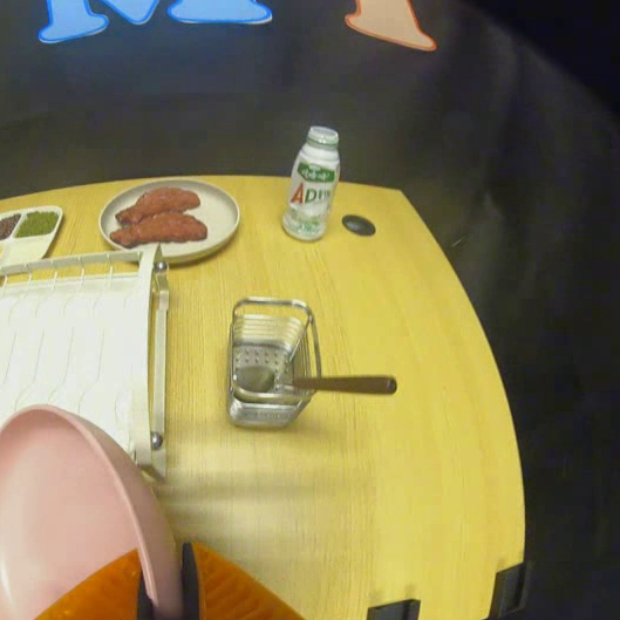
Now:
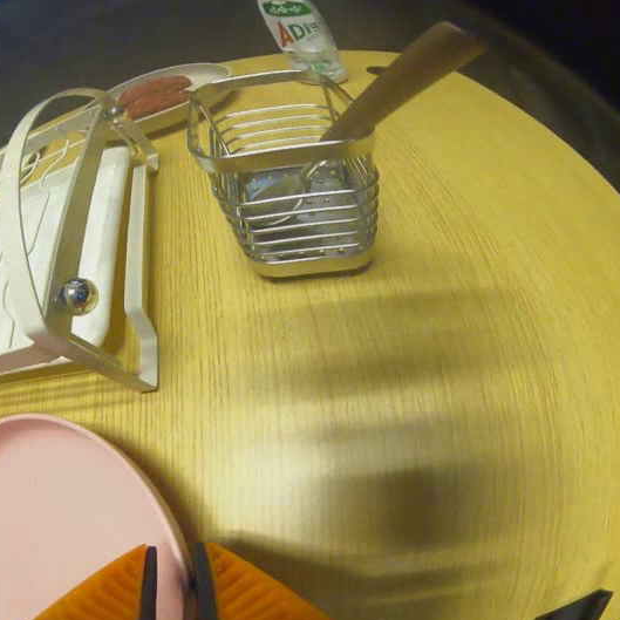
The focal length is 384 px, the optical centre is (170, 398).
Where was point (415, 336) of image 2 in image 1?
[305, 471]
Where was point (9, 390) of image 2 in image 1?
hidden
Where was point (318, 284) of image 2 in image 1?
[260, 432]
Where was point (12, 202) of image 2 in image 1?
[137, 392]
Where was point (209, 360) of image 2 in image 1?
[195, 470]
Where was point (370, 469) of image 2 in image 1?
[274, 533]
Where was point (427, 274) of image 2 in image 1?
[321, 436]
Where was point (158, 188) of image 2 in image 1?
[167, 330]
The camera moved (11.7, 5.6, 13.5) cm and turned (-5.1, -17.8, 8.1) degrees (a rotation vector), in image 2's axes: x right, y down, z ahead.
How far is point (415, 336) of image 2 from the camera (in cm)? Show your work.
Same point in image 1: (305, 471)
Lens distortion: too large to triangulate
Depth ≈ 14.8 cm
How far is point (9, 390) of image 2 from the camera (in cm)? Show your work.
Same point in image 1: hidden, so can't triangulate
Depth ≈ 24.9 cm
